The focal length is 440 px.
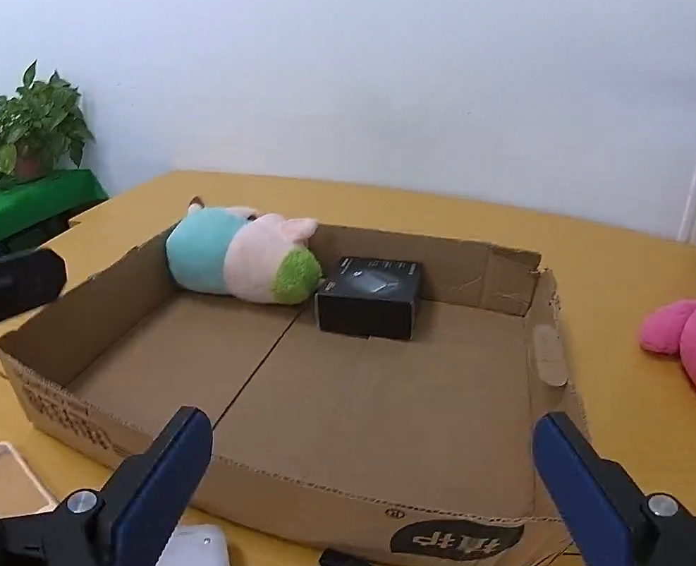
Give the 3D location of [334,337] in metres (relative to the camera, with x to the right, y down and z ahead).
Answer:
(-0.014, 0.057, 0.452)

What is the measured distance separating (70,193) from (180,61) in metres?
0.542

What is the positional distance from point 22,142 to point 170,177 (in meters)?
0.502

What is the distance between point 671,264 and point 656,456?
1.822 feet

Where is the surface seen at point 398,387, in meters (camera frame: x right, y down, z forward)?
(0.046, 0.095, 0.385)

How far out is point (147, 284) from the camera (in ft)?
1.529

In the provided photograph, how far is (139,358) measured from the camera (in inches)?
15.84

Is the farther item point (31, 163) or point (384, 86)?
point (31, 163)

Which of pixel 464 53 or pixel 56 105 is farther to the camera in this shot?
pixel 56 105

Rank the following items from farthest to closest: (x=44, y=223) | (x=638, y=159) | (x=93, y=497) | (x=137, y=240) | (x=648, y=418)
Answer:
(x=44, y=223)
(x=638, y=159)
(x=137, y=240)
(x=648, y=418)
(x=93, y=497)

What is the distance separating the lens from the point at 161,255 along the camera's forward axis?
0.486 metres

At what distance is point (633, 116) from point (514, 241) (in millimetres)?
432

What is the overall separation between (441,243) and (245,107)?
2.338 ft

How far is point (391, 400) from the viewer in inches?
14.53

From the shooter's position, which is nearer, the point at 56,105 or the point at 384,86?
the point at 384,86

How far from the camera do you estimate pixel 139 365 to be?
15.51 inches

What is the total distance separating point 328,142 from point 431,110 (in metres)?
0.249

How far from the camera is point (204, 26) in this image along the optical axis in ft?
2.962

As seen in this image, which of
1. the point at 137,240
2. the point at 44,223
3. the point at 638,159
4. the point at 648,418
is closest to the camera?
the point at 648,418

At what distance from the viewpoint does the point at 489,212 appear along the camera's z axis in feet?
2.814

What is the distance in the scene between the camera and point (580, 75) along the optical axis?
0.740 meters

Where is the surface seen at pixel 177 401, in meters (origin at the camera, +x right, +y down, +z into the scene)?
(-0.153, 0.105, 0.356)

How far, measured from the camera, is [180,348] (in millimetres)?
422
